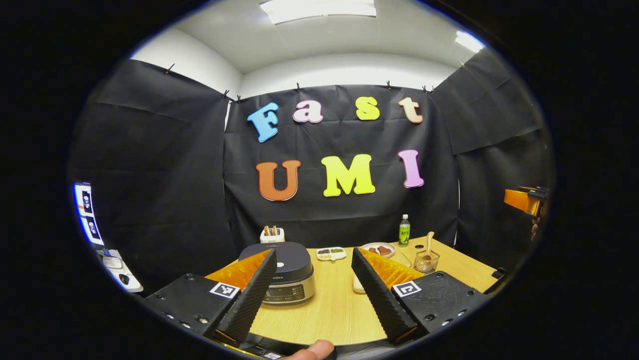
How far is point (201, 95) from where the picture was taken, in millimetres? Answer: around 794 mm
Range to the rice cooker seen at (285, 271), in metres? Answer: around 0.322 m
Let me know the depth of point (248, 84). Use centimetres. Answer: around 172.5 cm
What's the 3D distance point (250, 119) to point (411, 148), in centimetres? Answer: around 132.6 cm
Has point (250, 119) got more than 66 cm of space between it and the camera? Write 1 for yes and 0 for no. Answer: 1
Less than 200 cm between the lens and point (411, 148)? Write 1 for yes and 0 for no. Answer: 1
